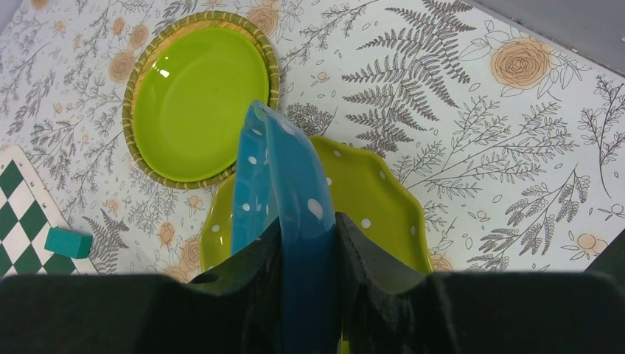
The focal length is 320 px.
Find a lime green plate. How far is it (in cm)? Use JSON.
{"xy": [205, 80], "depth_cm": 31.1}
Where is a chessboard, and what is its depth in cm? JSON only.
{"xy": [29, 210], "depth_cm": 38.6}
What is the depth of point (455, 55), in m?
0.260
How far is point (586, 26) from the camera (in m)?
0.236
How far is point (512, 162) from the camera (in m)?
0.237
